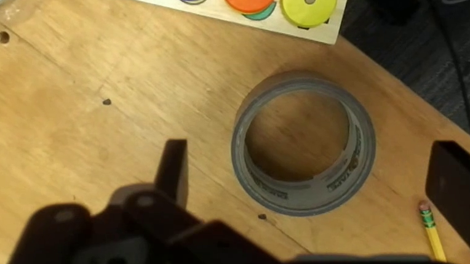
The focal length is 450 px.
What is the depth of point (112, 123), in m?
0.34
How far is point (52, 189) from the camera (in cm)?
35.3
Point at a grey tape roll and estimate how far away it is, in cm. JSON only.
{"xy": [306, 197], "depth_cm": 30.6}
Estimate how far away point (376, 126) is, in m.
0.33
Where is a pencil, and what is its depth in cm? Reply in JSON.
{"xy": [434, 239], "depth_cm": 33.4}
